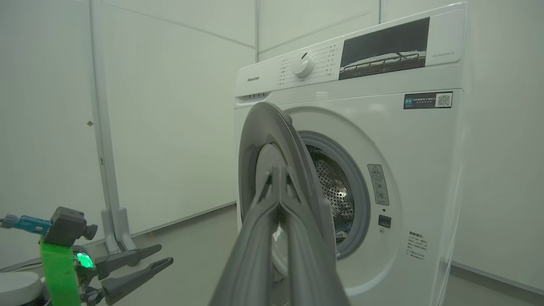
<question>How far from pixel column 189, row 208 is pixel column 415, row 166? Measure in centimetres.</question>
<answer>~115.6 cm.</answer>
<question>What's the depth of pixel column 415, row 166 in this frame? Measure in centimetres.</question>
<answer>~34.2 cm.</answer>
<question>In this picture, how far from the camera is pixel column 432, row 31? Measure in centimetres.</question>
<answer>~29.8 cm.</answer>
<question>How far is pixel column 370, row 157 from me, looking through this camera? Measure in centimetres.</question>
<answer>~39.7 cm.</answer>
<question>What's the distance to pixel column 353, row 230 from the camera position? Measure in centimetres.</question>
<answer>~45.8 cm.</answer>
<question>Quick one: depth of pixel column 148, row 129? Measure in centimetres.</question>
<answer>~102.6 cm.</answer>
